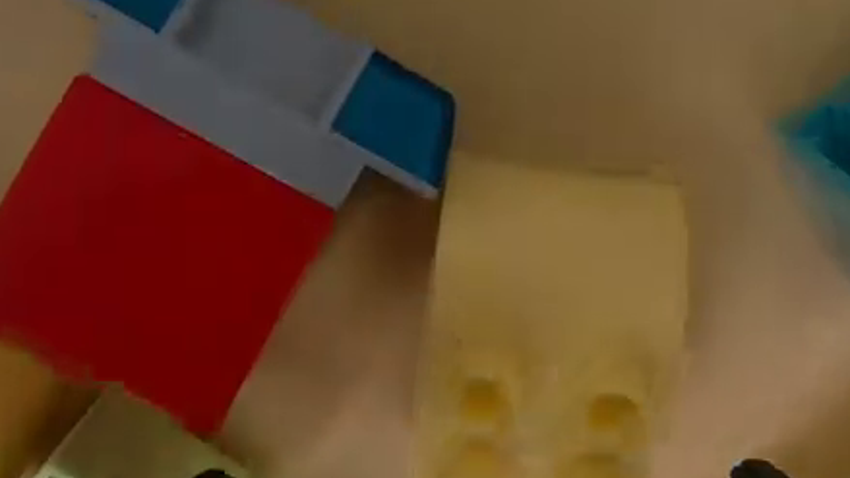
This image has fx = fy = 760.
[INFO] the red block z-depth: 3 inches
